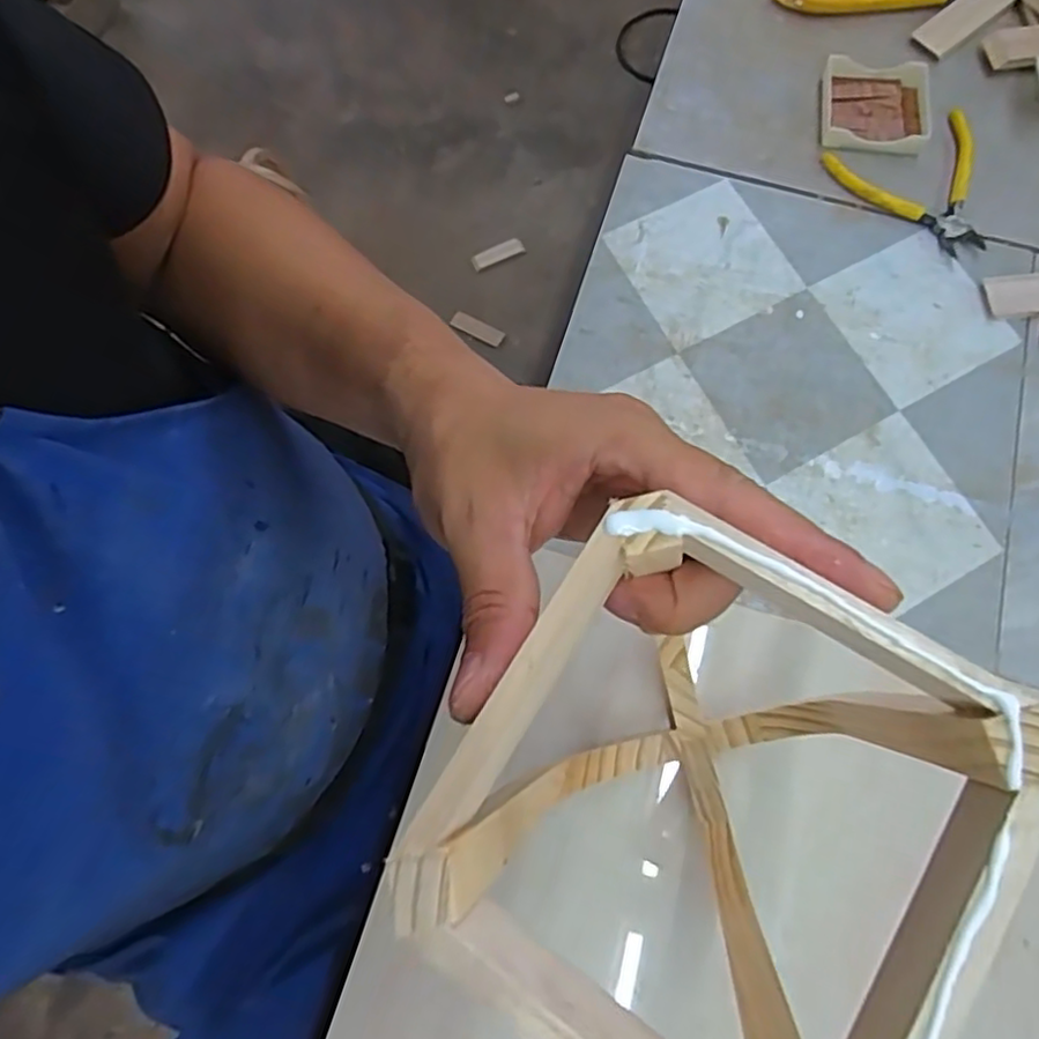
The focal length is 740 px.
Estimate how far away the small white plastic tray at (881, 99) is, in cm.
54.6
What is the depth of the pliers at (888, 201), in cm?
52.4
